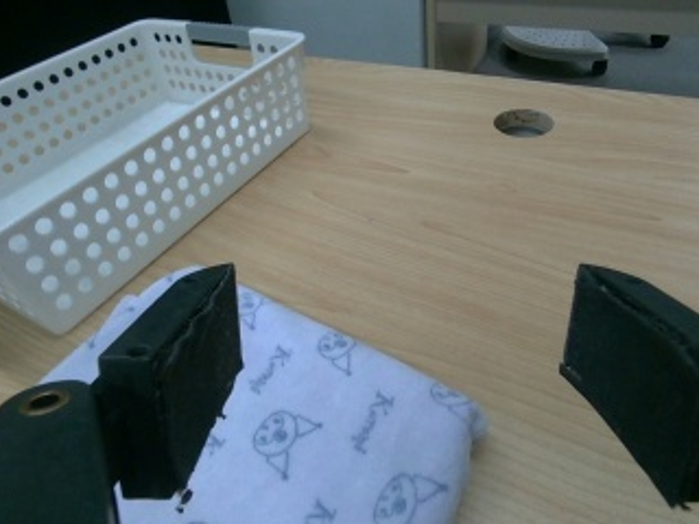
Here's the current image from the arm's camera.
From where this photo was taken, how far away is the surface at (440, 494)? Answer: 16.9 centimeters
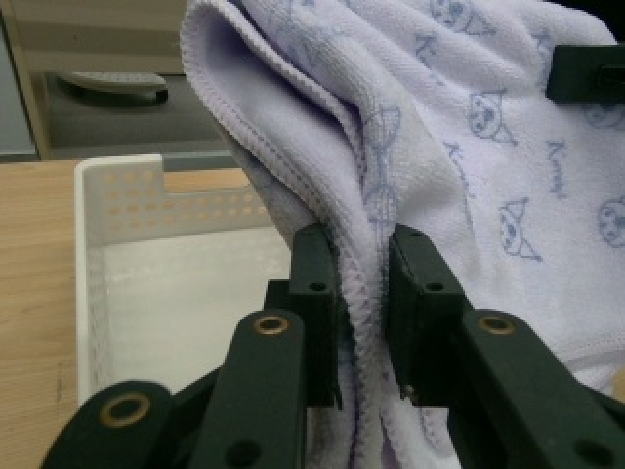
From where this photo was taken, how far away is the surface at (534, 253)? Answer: 17.5 centimeters
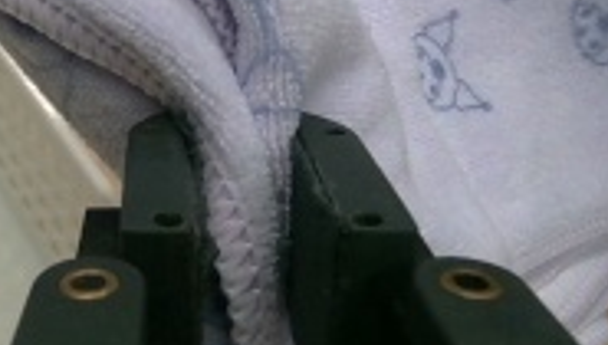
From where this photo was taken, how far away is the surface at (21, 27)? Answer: 10.2 centimeters
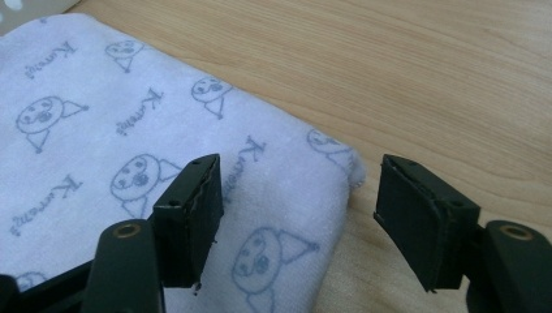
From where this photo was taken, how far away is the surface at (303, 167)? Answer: 10.0 centimeters
